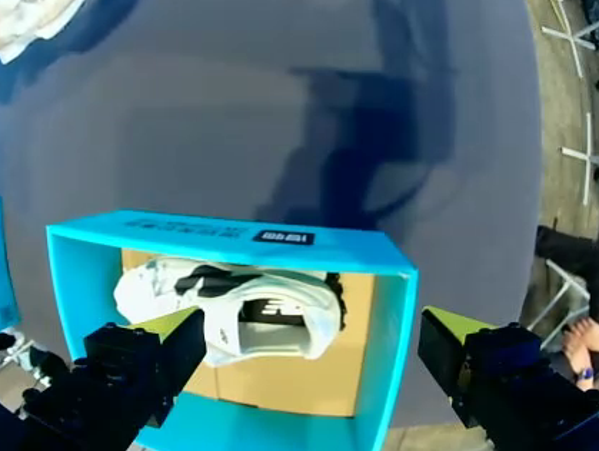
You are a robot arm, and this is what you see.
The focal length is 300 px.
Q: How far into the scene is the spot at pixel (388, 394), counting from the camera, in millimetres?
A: Around 239 mm.
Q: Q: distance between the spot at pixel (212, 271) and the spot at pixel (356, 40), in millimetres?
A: Estimated: 325 mm.
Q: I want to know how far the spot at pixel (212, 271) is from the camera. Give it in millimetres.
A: 328 mm or so.
